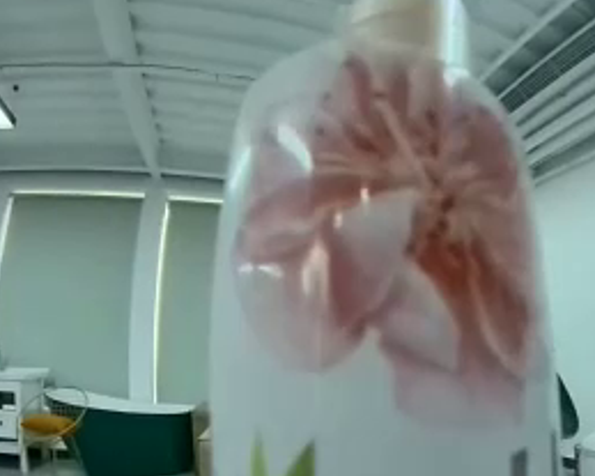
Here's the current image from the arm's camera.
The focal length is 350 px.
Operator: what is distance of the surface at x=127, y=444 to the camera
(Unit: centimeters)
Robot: 227.3
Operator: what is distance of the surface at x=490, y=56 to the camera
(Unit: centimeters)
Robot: 198.7
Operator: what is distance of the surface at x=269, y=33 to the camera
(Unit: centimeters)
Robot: 216.6
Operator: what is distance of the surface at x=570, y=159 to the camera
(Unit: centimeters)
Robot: 217.4
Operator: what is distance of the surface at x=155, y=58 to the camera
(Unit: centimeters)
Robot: 238.6
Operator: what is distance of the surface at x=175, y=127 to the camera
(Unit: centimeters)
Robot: 313.0
